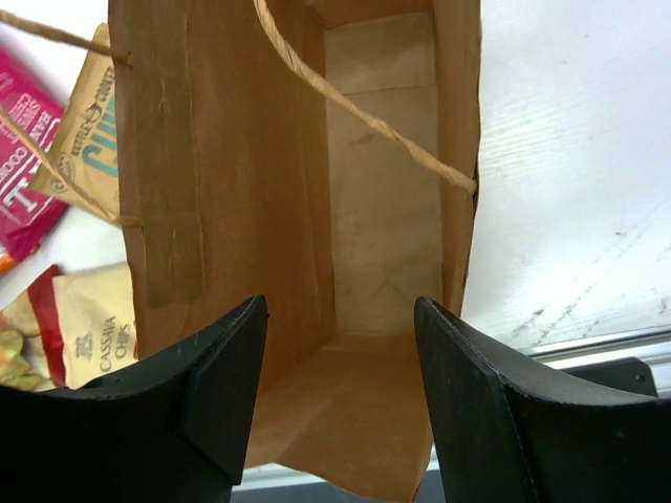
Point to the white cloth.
Not in view.
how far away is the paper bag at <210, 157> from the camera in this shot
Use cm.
24.0cm.
